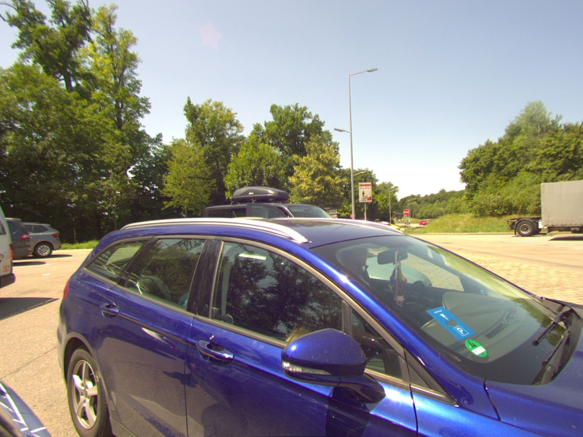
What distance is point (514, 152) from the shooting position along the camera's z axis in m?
47.3

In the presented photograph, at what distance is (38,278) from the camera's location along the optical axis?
33.6ft

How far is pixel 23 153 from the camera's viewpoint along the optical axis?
2308cm

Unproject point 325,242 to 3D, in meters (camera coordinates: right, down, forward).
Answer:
(0.24, 0.16, 2.50)

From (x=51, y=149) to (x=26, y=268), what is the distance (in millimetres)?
15895

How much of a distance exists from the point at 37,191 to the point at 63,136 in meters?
6.06

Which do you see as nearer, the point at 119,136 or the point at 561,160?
the point at 119,136

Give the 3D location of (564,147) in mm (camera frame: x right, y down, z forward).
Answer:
(26345, -6644, 34648)

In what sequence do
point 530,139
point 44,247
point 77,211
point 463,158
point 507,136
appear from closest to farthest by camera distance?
1. point 44,247
2. point 77,211
3. point 530,139
4. point 463,158
5. point 507,136

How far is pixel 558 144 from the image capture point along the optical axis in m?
35.9

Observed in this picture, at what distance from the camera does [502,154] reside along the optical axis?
44.8 m

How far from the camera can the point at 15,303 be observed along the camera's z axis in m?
7.01

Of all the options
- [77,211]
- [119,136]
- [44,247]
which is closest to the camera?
[44,247]

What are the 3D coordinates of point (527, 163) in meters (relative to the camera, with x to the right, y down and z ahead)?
(29.94, -6.76, 45.69)

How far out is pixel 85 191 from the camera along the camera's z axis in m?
28.4

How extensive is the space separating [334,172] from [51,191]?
18614mm

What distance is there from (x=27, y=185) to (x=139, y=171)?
607 inches

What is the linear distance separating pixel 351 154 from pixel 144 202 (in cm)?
2280

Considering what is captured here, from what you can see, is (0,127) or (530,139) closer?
(0,127)

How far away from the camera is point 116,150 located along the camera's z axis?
1119 inches

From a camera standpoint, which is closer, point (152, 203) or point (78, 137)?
point (78, 137)

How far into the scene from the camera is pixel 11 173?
25.2 meters

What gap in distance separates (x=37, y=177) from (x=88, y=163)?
12.2ft
